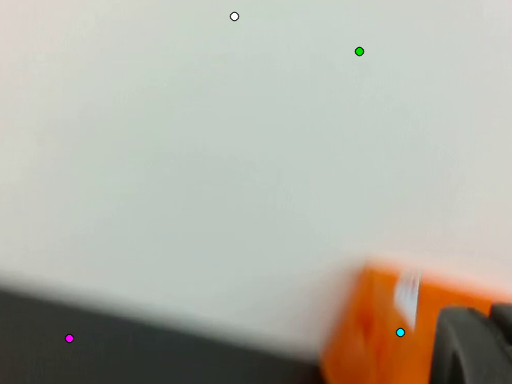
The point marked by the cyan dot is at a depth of 584 millimetres.
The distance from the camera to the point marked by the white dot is 542 millimetres.
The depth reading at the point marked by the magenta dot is 565 millimetres.
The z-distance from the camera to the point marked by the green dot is 568 millimetres.
